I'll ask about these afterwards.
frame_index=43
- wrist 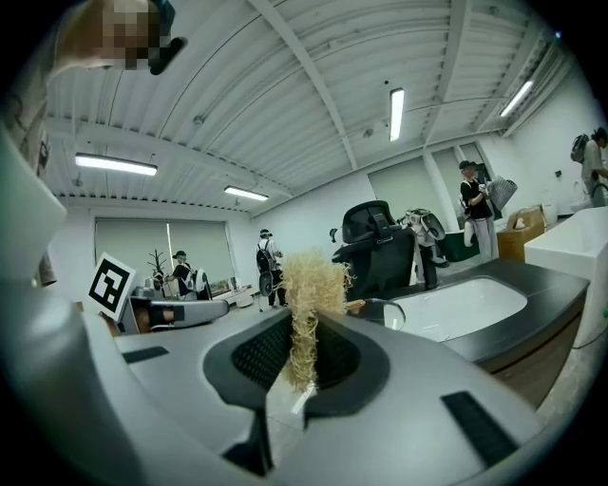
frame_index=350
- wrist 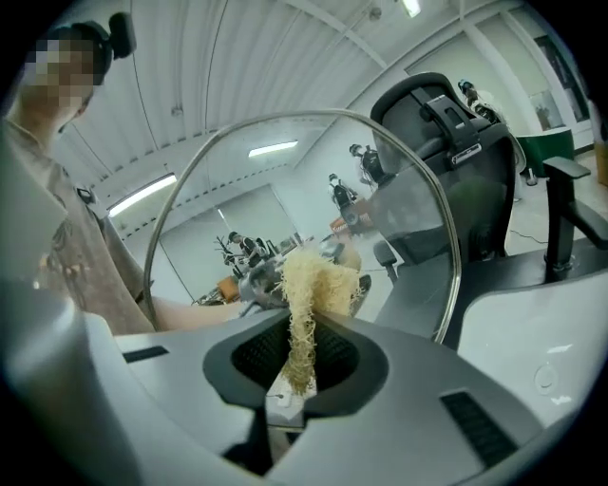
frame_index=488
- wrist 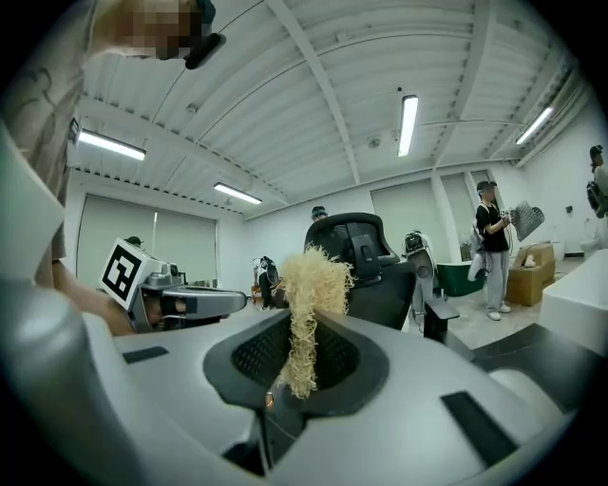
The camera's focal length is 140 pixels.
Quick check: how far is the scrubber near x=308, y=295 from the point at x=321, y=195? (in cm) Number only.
387
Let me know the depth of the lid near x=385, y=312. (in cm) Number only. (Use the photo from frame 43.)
44
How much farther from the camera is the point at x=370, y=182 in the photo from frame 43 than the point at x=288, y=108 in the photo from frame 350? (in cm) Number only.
134
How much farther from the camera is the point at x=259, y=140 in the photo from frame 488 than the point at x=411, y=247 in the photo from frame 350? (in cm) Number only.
159
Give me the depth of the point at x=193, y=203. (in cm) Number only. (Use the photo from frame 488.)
338
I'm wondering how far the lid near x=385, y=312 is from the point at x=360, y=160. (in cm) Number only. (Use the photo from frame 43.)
387
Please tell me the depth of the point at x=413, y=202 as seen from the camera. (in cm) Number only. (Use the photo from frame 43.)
301
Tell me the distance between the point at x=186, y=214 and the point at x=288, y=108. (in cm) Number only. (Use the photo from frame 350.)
341
